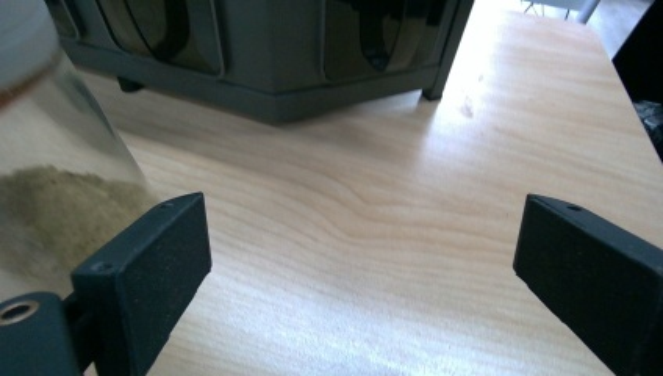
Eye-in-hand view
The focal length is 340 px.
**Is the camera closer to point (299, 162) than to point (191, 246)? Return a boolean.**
false

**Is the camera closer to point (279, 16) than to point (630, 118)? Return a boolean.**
true

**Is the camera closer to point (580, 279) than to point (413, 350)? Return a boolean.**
true

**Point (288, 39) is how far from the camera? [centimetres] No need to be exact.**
17

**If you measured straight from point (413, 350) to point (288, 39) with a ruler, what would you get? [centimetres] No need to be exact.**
15

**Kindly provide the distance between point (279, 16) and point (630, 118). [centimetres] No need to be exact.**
29

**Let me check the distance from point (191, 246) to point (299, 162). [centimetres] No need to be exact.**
13

